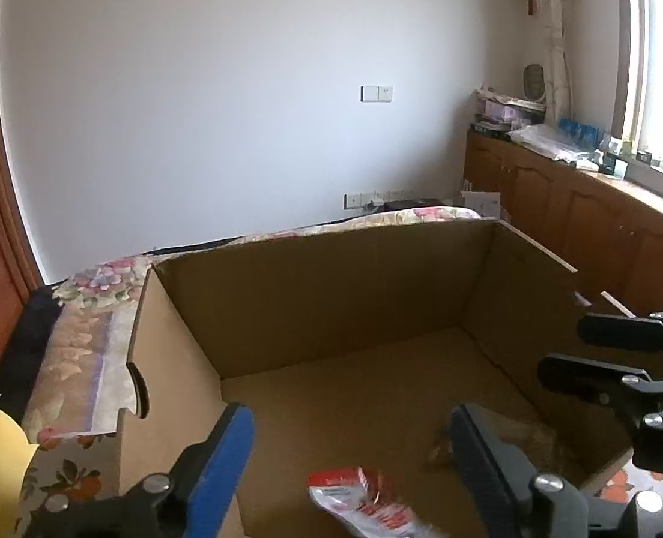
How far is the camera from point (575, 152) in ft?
4.538

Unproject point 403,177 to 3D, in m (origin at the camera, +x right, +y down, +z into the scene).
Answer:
(0.407, -0.531, 2.051)

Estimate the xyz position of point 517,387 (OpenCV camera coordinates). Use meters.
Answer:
(0.170, 0.105, 0.293)

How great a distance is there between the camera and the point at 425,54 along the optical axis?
67.47 inches

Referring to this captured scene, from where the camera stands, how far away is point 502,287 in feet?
1.032

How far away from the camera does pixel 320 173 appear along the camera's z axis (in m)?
1.912

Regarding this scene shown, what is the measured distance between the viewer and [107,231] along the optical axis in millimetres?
1692

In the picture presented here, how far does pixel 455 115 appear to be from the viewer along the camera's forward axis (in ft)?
6.342

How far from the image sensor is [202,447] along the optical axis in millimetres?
85

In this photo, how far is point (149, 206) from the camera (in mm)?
1714

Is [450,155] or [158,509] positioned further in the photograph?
[450,155]

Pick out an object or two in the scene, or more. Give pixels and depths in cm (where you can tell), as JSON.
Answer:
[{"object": "open cardboard box", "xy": [333, 288], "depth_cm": 30.3}, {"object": "brown packet", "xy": [513, 438]}]

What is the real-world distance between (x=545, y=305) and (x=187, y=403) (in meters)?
0.281

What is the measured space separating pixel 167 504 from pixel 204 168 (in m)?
1.845

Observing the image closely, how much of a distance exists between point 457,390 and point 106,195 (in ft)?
6.180

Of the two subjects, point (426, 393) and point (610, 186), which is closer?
point (426, 393)

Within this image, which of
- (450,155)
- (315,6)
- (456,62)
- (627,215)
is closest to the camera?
(627,215)

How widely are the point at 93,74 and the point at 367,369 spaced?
1839mm
